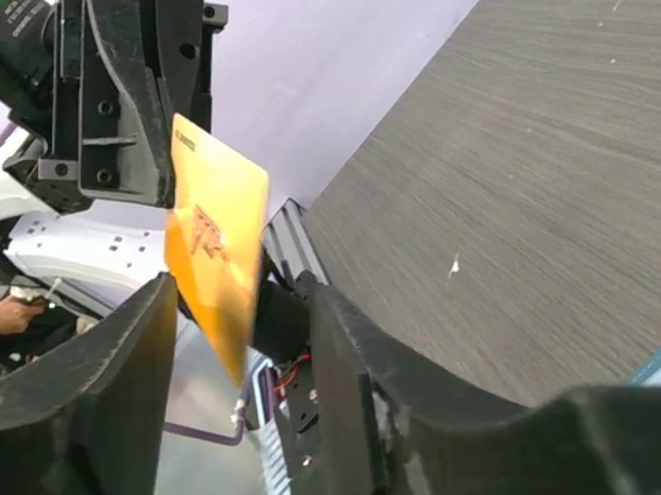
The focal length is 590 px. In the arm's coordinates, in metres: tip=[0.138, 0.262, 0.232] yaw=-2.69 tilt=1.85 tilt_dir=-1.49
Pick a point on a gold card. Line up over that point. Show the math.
Gold card: at (215, 222)
Going straight down, the gripper lands at: (237, 294)
Gap right in the image ≈ 0.007 m (measured in the arm's xy plane; from this camera angle, the point appears left of the landing spot)
Gap up in the image ≈ 0.013 m
Image right, in the arm's axes = (cos(yaw), sin(yaw)) = (cos(-2.69), sin(-2.69)) = (-0.900, -0.436)
Image up, in the arm's axes = (-sin(yaw), cos(yaw)) = (0.436, -0.900)
Move = gap right × image right + gap up × image up = 0.007 × (-0.900, -0.436) + 0.013 × (0.436, -0.900) = (-0.001, -0.015) m
New position = tip + move = (0.138, 0.262) + (-0.001, -0.015) = (0.137, 0.247) m
Length of the move = √((-0.001)² + (-0.015)²) = 0.015 m
Lined up before the move (within 0.02 m)? 0.015 < 0.02, so yes
